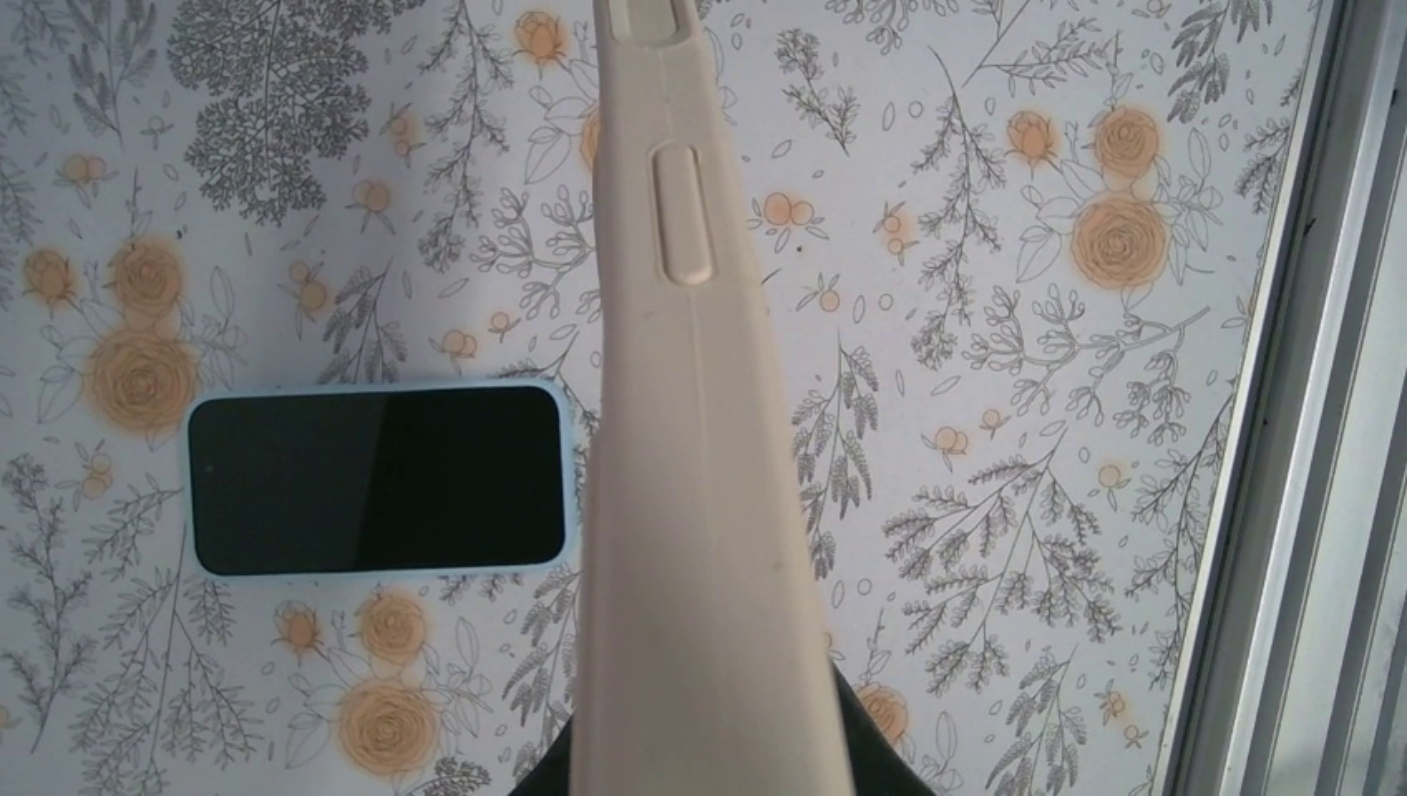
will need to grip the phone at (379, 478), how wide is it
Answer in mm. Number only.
71
